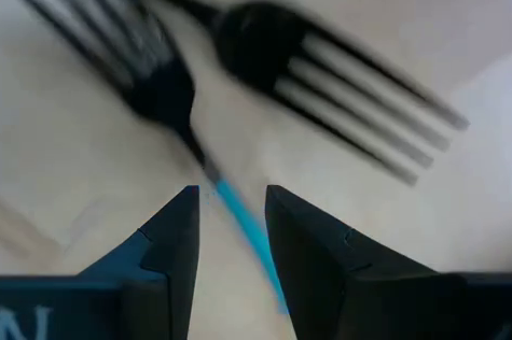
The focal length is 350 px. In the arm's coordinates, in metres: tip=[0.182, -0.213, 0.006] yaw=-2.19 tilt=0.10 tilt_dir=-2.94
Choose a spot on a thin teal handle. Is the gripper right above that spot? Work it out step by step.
Thin teal handle: at (241, 226)
Where the gripper would land: (233, 175)
Error right in the picture ≈ 0.004 m
Error up in the picture ≈ -0.024 m
Picture right, in the arm's axes = (cos(yaw), sin(yaw)) = (cos(-2.19), sin(-2.19)) = (-0.580, -0.814)
Picture up, in the arm's axes = (-sin(yaw), cos(yaw)) = (0.814, -0.580)
Move = error right · picture right + error up · picture up = 0.004 · (-0.580, -0.814) + (-0.024) · (0.814, -0.580) = (-0.022, 0.011) m
Target = tip + move = (0.182, -0.213) + (-0.022, 0.011) = (0.160, -0.202) m
Distance to move = √((-0.022)² + 0.011²) = 0.025 m
Lined up (within 0.02 m)? 0.025 ≥ 0.02, so no
